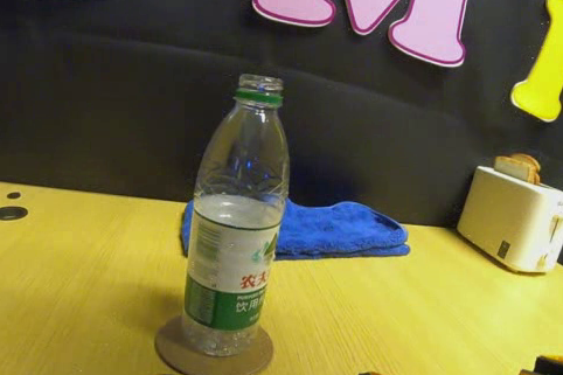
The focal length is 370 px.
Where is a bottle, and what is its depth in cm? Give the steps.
Location: (241, 193)
Opposite edges: (193, 206), (279, 224)
Apparent size = √((279 - 193)² + (224 - 206)²) = 88 px
True size ≈ 2.5 cm
Distance = focal length · true size / apparent size = 370 · 2.5 / 88 = 10.5 cm
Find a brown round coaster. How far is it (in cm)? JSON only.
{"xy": [209, 368], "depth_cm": 12.2}
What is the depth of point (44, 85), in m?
0.20
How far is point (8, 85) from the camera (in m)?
0.19
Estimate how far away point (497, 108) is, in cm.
25.5
